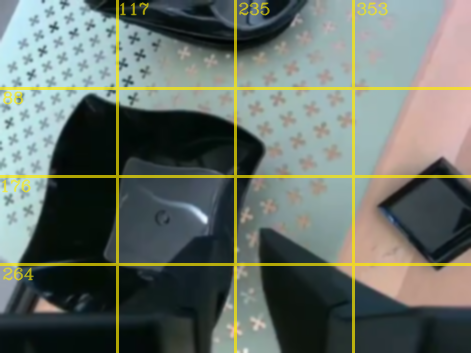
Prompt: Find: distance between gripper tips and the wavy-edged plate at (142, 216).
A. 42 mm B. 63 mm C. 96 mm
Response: B.

